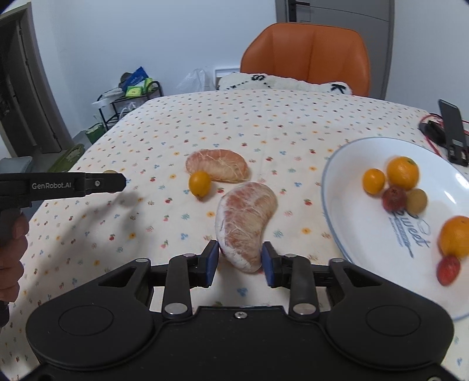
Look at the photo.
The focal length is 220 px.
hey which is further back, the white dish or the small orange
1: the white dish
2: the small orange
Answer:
2
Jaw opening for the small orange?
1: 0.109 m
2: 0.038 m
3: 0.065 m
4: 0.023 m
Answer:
4
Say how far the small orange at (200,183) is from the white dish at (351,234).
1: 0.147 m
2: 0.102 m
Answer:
1
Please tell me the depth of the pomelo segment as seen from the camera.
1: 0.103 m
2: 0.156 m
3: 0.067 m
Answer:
2
